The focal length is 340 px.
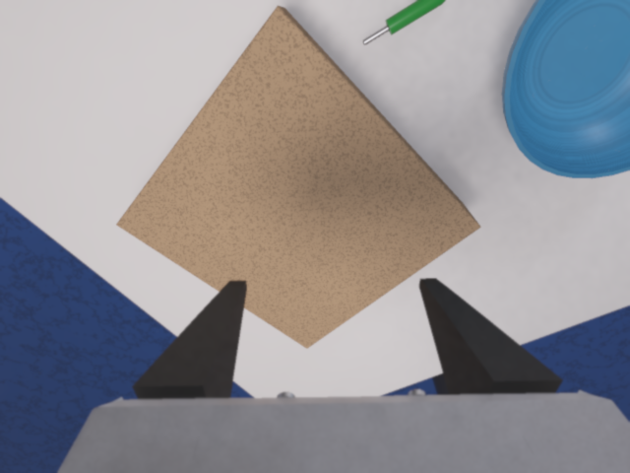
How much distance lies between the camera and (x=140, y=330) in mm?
1741

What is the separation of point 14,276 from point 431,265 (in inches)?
76.42

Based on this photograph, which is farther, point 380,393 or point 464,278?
point 380,393

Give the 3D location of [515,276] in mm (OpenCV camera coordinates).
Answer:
(196, 39, 335)

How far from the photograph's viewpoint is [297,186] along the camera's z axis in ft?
0.795

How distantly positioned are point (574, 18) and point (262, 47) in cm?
19.9

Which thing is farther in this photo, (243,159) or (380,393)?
(380,393)

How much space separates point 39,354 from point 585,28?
2.458m

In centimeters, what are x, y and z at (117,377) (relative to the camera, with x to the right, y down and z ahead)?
(-112.4, 80.4, 195.3)

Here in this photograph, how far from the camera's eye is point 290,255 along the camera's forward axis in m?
0.274

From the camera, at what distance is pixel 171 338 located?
5.799ft

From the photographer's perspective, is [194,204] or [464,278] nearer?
[194,204]

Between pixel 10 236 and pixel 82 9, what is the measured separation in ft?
5.511

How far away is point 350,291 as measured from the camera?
29.3 cm

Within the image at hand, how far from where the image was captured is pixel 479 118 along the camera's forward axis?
257 mm

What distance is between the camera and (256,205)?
0.251 metres

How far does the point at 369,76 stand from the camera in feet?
0.798
